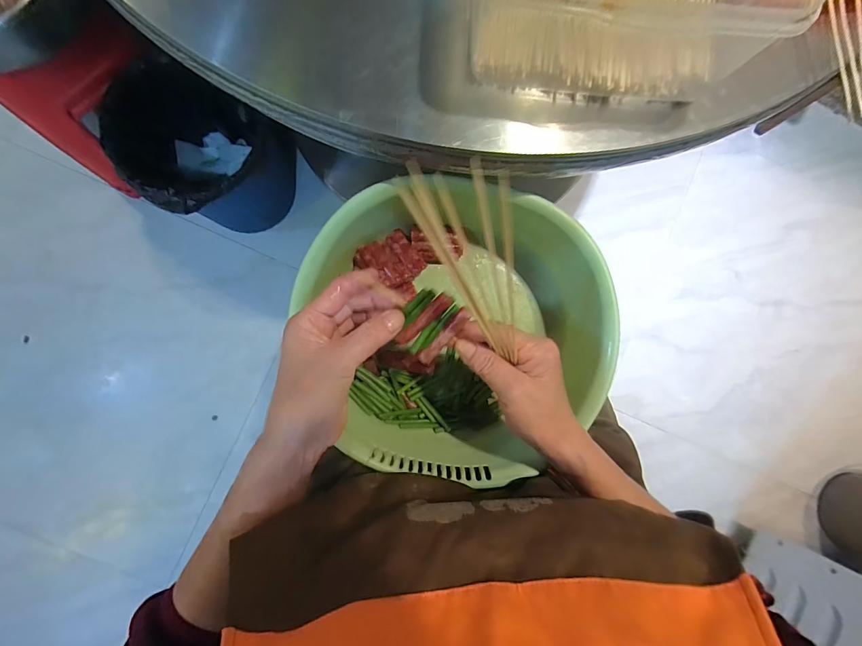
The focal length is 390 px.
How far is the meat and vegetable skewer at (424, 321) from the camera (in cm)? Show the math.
Endpoints: (460, 307), (406, 369)
Real size ≈ 6.4 cm
Size in the image = sqrt((460 - 406)^2 + (369 - 307)^2) = 82 px
Distance = focal length * real size / size in the image = 390 * 6.4 / 82 = 30.4 cm
